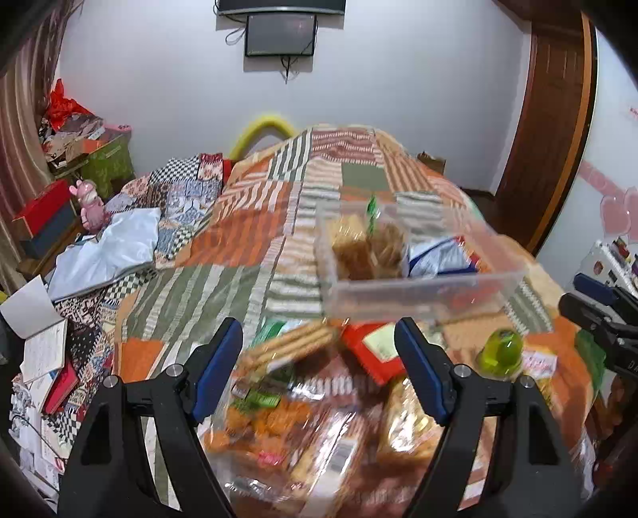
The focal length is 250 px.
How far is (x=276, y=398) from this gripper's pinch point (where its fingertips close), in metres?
0.10

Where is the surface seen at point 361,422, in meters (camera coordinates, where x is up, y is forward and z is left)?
(-0.130, 0.158, -0.032)

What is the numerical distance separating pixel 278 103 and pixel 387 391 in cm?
157.3

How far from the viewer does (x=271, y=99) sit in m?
1.27

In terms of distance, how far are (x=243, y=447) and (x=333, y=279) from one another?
15.2cm

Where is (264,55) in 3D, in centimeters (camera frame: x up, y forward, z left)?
(115.6, 102.6, 31.4)

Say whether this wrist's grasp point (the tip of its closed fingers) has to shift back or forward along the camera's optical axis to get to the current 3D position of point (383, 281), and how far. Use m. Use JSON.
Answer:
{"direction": "forward", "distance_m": 0.072}

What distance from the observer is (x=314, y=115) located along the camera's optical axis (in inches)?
54.60

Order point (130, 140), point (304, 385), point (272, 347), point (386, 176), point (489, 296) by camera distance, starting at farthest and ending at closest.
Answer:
1. point (130, 140)
2. point (386, 176)
3. point (489, 296)
4. point (304, 385)
5. point (272, 347)

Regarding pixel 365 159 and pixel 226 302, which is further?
pixel 365 159

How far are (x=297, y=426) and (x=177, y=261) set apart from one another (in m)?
0.36

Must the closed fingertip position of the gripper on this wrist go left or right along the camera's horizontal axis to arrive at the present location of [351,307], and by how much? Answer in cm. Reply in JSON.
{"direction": "right", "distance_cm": 2.8}

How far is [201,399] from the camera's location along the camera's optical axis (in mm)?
60

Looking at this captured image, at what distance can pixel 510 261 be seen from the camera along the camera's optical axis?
1.173 feet

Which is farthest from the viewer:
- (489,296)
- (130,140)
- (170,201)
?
(130,140)

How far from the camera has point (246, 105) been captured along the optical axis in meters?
1.26

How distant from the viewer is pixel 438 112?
1452 millimetres

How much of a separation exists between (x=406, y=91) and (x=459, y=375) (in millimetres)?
1815

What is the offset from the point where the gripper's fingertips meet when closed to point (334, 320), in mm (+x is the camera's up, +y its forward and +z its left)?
(-22, 86, -13)

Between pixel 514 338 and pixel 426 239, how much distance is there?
25.3 cm

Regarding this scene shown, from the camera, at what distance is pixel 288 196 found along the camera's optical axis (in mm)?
454

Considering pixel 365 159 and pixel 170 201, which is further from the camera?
pixel 170 201

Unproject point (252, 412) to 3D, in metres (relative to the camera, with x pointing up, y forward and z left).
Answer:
(-0.120, 0.158, 0.052)

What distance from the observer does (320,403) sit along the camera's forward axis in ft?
0.61

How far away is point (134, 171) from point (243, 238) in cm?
161.8

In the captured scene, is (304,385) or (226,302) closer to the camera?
(304,385)

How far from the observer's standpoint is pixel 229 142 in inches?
54.88
